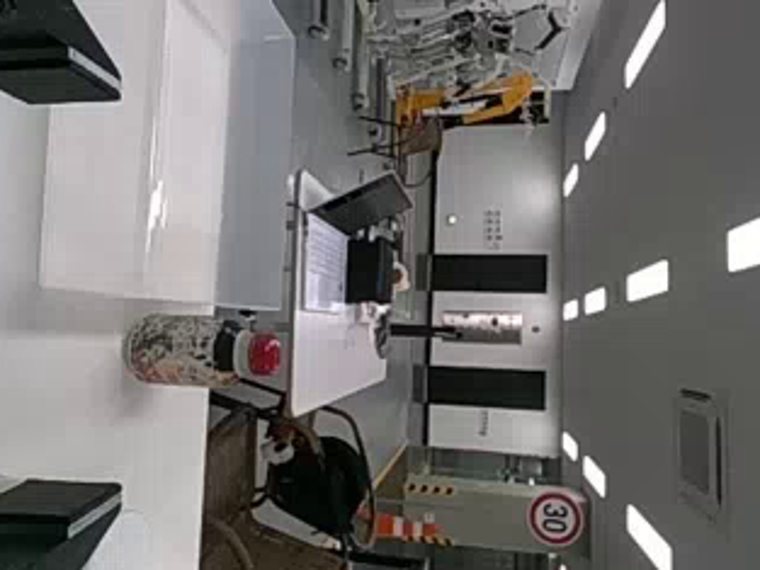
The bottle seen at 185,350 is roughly 5.7 centimeters across.
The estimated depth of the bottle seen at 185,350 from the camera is 45.6 centimeters.
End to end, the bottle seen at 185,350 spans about 13.8 centimeters.
